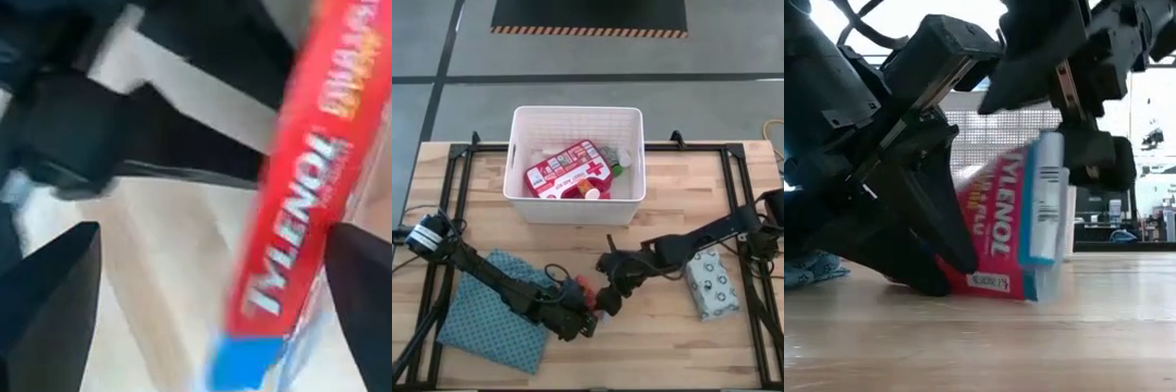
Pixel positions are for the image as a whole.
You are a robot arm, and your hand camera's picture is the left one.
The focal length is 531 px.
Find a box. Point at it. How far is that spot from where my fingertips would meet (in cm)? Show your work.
Where the fingertips would meet: at (227, 253), depth ≈ 10.9 cm
Box: at (342, 148), depth ≈ 10.3 cm
Ahead = object depth - fingertip depth = 10.3 - 10.9 = -0.6 cm
Right of the fingertips ≈ 2.2 cm
Down from the fingertips ≈ -2.1 cm
Distance = sqrt(ahead^2 + right^2 + down^2) = sqrt((-0.6)^2 + 2.2^2 + (-2.1)^2) = 3.1 cm
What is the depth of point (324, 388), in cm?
18.5
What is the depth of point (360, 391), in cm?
17.6
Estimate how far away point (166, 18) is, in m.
0.17
